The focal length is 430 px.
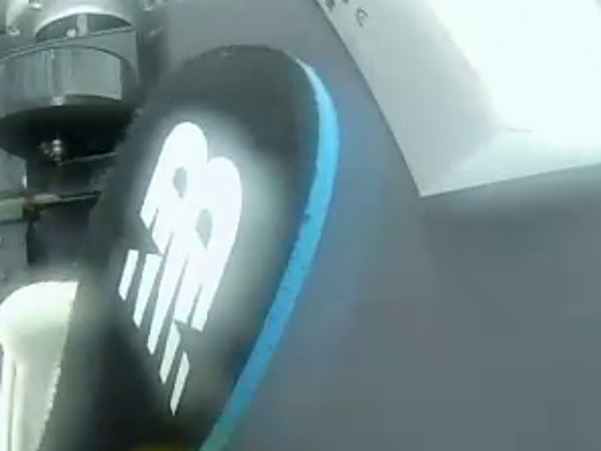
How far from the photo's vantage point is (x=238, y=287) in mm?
90

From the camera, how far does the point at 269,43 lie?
0.323 m

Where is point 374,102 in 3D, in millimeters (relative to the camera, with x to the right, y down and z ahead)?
(61, -96, 323)

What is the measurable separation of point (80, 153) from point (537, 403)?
1.153 ft

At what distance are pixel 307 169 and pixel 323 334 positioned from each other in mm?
188

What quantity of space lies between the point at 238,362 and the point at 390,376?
19.9 centimetres

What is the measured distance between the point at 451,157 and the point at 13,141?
24.4 cm

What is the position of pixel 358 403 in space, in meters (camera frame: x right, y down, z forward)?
(0.040, 0.106, 0.249)

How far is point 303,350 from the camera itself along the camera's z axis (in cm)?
25.2

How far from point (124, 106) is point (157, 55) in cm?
16.7

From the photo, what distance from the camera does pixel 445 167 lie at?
27.1cm

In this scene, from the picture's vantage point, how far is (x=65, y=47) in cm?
14.5

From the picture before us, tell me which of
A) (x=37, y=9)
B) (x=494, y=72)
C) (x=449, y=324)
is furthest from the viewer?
(x=449, y=324)

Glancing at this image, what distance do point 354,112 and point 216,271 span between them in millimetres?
249

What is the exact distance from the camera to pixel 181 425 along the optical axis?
3.61 inches

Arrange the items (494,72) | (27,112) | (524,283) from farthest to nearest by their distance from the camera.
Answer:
(524,283), (494,72), (27,112)

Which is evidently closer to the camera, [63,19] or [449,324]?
[63,19]

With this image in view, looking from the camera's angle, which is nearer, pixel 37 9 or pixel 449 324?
pixel 37 9

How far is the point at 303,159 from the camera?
0.087m

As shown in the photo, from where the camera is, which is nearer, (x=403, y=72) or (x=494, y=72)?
(x=494, y=72)

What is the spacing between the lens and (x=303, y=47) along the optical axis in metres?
0.328

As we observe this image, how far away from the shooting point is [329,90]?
31.8cm

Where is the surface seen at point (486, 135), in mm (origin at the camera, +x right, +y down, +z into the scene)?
(110, -55, 230)
